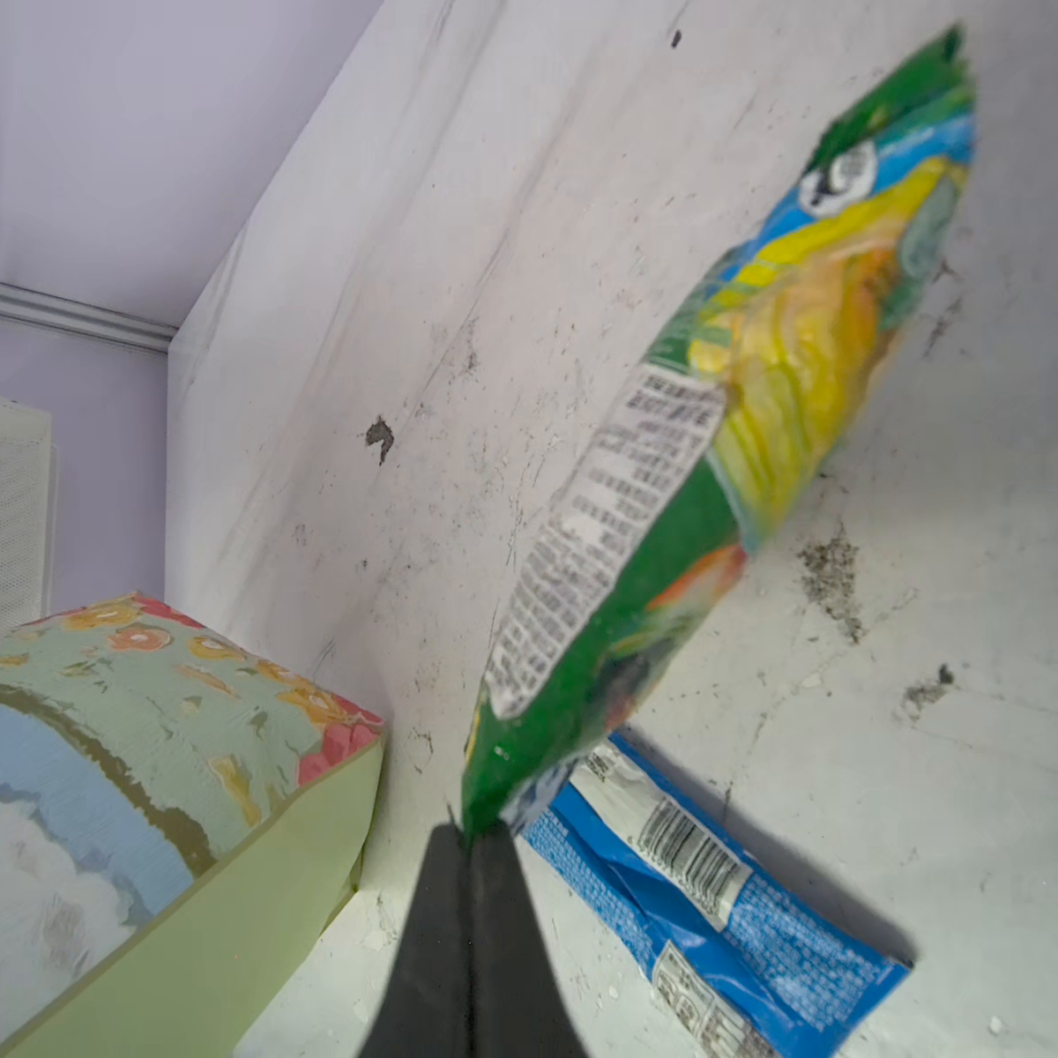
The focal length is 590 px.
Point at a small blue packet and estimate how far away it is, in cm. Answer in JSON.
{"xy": [765, 982], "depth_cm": 16.0}
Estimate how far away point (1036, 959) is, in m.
0.132
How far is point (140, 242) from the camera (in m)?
0.659
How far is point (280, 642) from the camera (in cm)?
45.9
